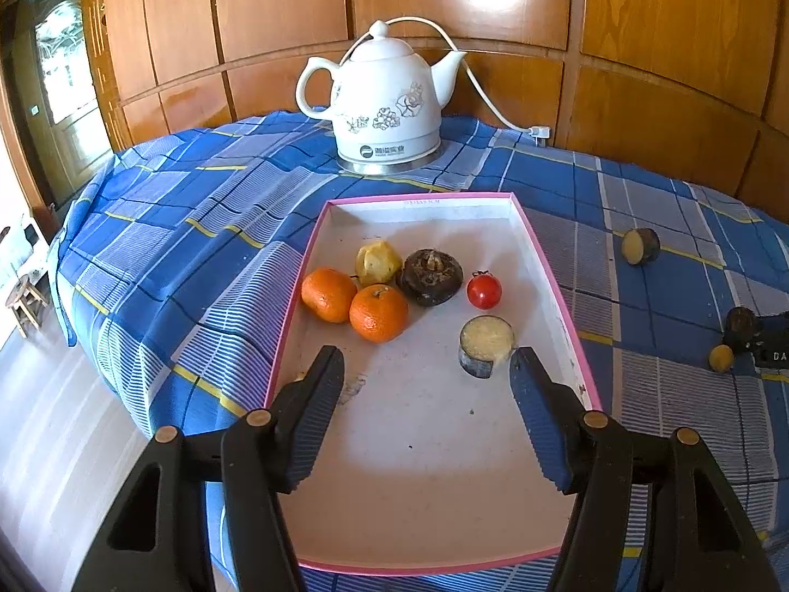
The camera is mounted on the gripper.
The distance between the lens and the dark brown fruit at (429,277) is 24.6 centimeters.
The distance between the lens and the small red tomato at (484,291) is 23.9 centimeters.
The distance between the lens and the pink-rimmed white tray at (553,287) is 23.0 centimeters.
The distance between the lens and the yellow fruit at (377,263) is 25.2 centimeters.
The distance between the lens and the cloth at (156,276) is 27.9 centimeters.
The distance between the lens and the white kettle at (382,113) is 37.3 centimeters.
